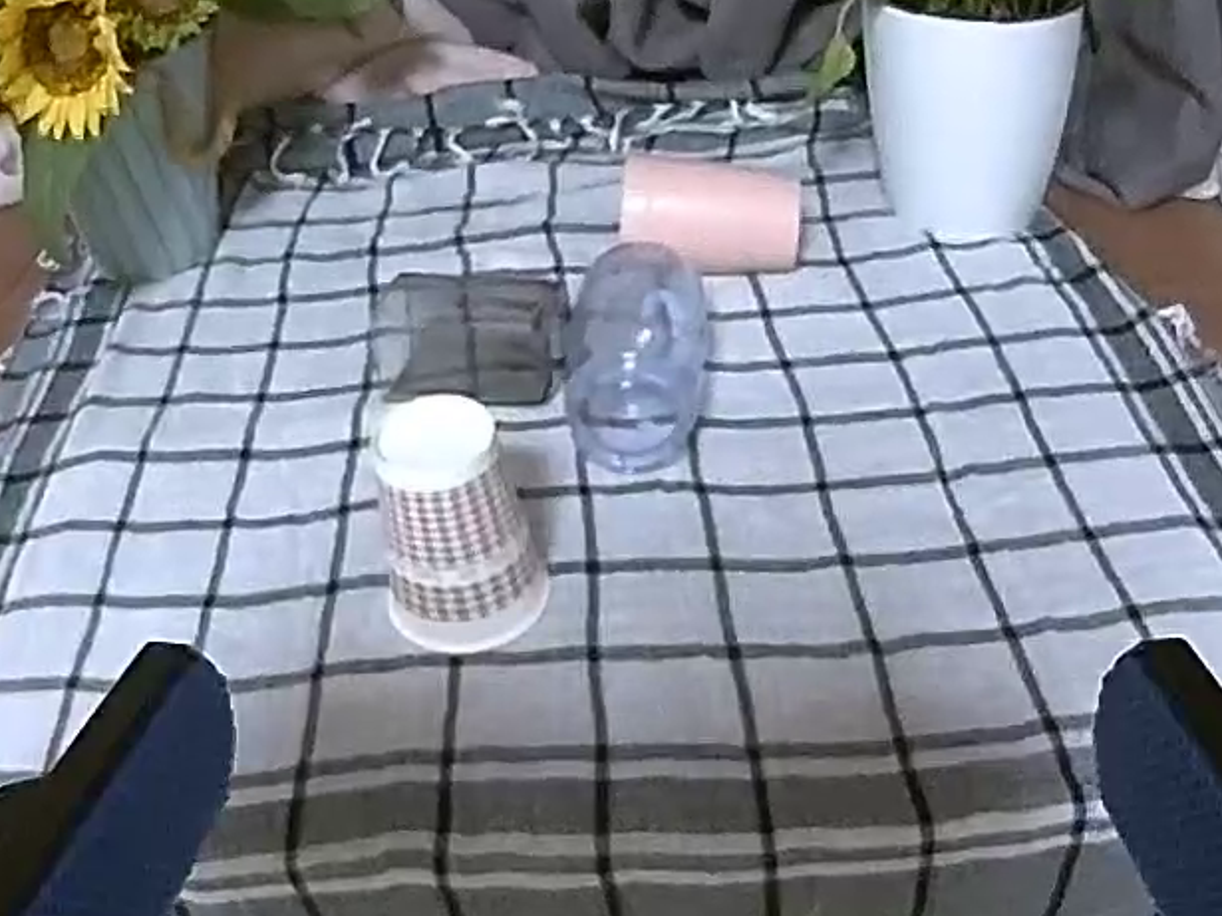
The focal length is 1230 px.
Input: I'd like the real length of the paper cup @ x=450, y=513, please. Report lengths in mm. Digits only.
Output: 109
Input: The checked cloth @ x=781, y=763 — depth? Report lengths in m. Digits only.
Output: 0.448
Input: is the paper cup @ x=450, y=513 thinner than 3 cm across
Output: no
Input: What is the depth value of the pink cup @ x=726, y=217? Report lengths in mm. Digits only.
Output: 717
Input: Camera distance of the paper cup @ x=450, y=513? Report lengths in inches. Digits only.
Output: 18.8
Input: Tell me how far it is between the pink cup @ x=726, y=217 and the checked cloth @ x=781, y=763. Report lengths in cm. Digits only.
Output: 35.5
